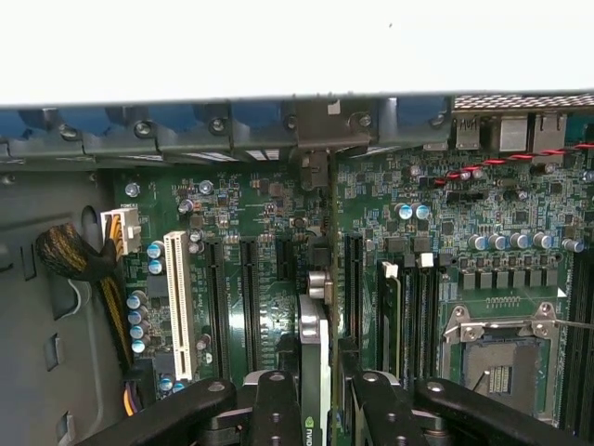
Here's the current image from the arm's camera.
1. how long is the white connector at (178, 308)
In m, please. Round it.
0.09 m.
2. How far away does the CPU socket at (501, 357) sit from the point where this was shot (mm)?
231 mm.
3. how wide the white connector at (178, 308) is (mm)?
14 mm.
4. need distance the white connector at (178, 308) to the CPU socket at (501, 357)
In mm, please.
203 mm.
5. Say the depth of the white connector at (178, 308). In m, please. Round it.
0.21 m.
